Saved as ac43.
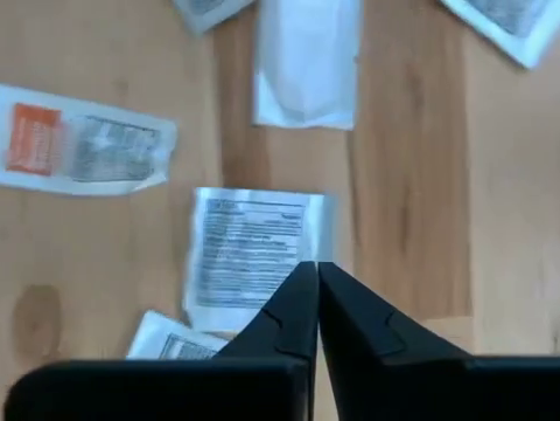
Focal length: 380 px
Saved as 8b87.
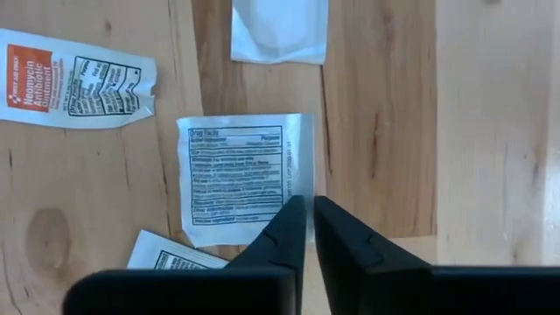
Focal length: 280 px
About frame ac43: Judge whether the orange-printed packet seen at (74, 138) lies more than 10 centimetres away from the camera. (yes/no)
Yes

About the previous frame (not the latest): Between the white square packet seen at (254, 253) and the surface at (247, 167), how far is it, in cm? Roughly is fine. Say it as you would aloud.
Three centimetres

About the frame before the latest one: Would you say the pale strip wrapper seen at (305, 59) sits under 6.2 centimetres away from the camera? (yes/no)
No

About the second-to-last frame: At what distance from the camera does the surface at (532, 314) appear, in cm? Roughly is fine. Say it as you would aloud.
Fourteen centimetres

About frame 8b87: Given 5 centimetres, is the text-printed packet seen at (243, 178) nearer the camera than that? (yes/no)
No

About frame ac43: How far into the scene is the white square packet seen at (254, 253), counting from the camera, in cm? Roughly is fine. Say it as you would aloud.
Thirteen centimetres

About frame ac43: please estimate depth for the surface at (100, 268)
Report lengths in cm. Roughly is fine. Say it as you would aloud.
Thirteen centimetres

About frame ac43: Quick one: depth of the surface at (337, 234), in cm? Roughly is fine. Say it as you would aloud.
Thirteen centimetres

